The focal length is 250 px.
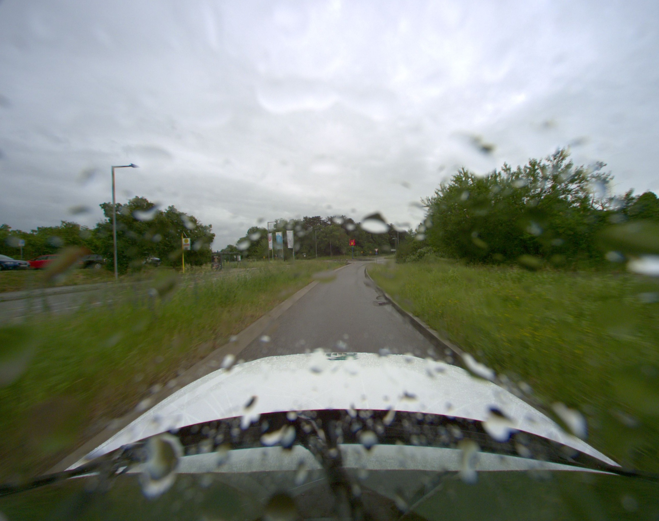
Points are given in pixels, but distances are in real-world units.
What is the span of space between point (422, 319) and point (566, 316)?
8.37 ft

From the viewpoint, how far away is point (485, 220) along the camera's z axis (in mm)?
13543

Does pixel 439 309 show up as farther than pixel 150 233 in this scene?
No

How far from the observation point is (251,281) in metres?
8.78

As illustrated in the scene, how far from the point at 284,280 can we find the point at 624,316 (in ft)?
34.2

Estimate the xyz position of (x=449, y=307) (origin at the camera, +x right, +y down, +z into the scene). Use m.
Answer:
(2.58, 1.07, 5.51)

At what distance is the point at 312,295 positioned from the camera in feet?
34.0

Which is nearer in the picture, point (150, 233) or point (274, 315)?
point (274, 315)

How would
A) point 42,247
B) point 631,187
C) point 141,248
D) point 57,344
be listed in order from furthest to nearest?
point 42,247, point 141,248, point 631,187, point 57,344

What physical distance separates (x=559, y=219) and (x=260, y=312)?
12034 millimetres

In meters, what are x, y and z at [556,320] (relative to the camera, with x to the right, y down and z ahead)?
(3.36, 0.91, 3.71)

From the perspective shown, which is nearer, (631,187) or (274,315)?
(274,315)

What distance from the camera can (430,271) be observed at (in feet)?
41.0

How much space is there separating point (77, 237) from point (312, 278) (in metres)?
32.5

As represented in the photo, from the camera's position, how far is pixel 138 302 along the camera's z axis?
469 centimetres

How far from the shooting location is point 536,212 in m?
11.3

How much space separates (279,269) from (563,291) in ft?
36.5

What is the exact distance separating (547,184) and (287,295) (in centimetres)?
1440

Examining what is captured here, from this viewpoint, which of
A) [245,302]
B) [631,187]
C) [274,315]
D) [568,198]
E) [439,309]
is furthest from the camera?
[568,198]

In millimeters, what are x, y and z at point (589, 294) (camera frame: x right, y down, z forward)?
(4625, 631, 4464)

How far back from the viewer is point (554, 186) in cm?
1052

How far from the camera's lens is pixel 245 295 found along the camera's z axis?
23.6ft

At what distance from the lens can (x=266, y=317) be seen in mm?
6148
